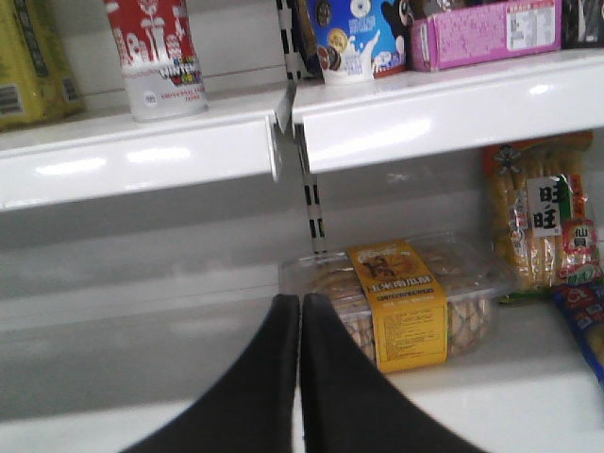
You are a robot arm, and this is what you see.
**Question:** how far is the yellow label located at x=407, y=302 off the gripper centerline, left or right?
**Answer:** 4.0 in to the right

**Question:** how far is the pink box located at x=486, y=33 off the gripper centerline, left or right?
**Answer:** 4.8 in to the right

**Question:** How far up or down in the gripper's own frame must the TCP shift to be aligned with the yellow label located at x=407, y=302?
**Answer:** 6.7 in down

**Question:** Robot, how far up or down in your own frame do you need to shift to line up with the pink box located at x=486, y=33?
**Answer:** 2.8 in up

